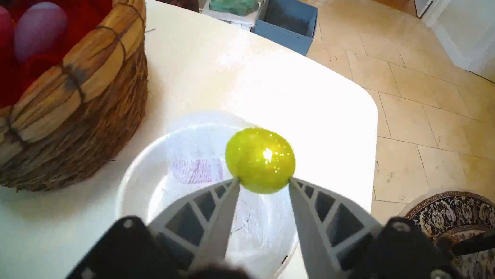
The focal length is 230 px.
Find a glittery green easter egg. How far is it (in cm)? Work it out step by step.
Position in the image: (260, 160)
Endpoints: (235, 133), (286, 185)
Apparent size = √((286 - 235)² + (185 - 133)²) = 73 px
True size ≈ 3.7 cm
Distance from the camera = focal length × true size / apparent size = 230 × 3.7 / 73 = 11.7 cm
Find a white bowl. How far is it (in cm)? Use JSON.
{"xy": [136, 172], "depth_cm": 17.1}
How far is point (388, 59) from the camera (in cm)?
191.5
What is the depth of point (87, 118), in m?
0.145
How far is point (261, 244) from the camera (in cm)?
18.9
